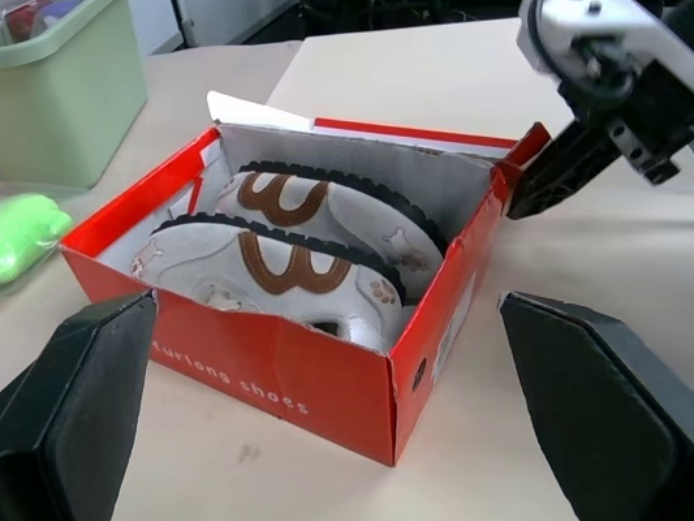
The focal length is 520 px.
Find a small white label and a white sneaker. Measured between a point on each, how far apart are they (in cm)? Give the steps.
Small white label: pixel (451, 331), depth ≈ 26.6 cm
White sneaker: pixel (231, 263), depth ≈ 27.6 cm
Difference across the image ≈ 12.1 cm
Depth difference = 27.6 − 26.6 = 1.0 cm
Total distance = √(difference across the image² + depth difference²) = √(12.1² + 1.0²) = 12.1 cm
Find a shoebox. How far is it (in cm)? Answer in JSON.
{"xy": [358, 396], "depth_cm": 21.2}
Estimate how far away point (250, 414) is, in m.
0.275
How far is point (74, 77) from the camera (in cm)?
47.1
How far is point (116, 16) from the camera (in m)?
0.567
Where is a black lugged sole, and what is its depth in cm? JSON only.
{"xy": [332, 249], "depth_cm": 27.4}
